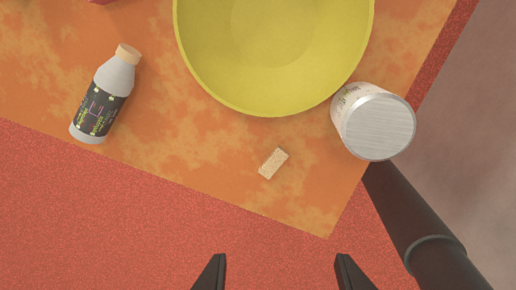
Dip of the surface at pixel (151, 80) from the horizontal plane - 0 degrees
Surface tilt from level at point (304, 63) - 36 degrees
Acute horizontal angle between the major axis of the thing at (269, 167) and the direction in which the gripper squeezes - 54 degrees
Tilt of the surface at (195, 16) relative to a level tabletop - 48 degrees
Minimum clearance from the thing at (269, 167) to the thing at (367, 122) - 7.7 cm
